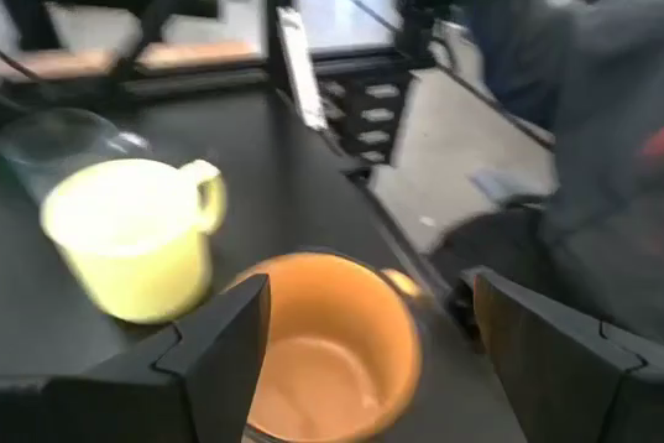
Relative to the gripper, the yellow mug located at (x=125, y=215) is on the left.
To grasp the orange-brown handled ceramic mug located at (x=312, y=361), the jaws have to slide left.
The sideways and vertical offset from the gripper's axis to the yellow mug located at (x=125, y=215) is 0.147 m left and 0.026 m down.
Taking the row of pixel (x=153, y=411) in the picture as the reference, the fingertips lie above it.
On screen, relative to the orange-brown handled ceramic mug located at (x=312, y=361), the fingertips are higher.
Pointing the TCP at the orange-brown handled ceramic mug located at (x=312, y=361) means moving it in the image down.
